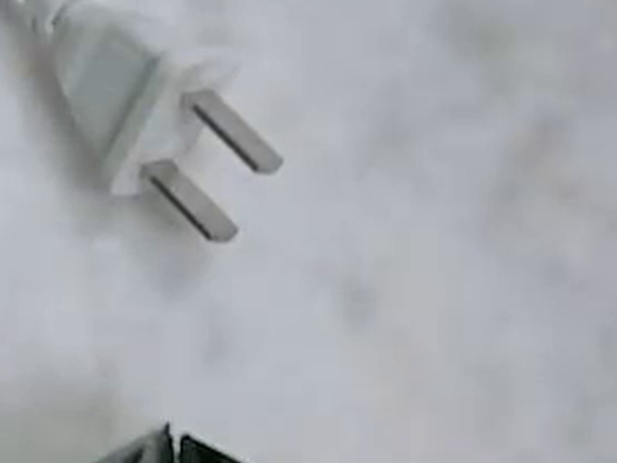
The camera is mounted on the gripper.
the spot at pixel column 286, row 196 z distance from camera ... 14 cm
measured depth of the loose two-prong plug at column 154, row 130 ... 13 cm
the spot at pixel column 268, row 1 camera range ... 14 cm
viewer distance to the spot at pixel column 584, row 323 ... 14 cm
